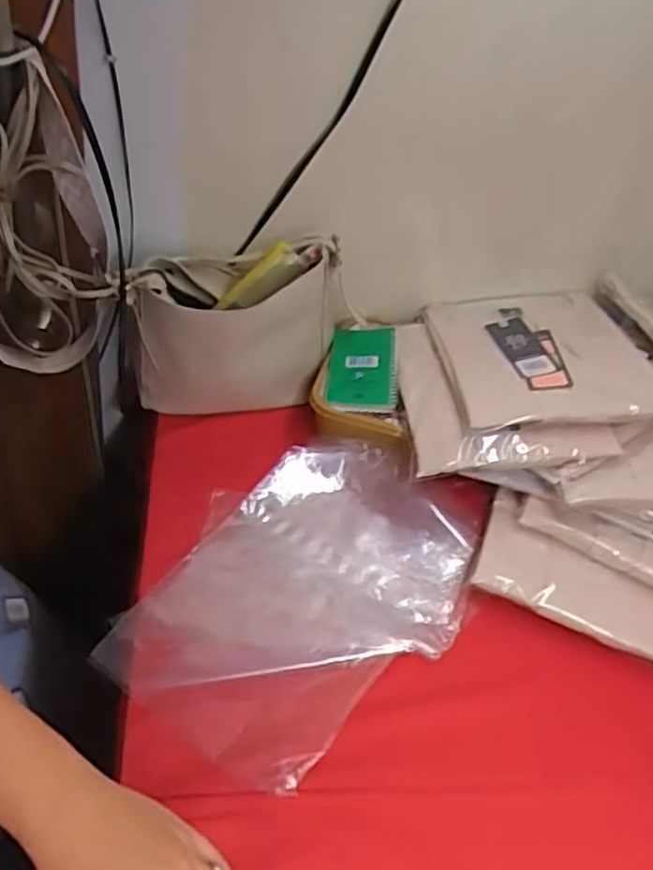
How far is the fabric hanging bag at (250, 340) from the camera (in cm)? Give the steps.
Edge pixels: (129, 316), (342, 316)
Physical size ≈ 25.5 cm
Apparent size = 342 - 129 = 213 px
Focal length ≈ 690 px
Depth = focal length * physical size / apparent size = 690 * 25.5 / 213 = 82.6 cm
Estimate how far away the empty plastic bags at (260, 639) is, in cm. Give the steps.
Edge pixels: (181, 740), (435, 486)
Physical size ≈ 36.1 cm
Apparent size = sqrt((435 - 181)^2 + (740 - 486)^2) = 359 px
Depth = focal length * physical size / apparent size = 690 * 36.1 / 359 = 69.4 cm
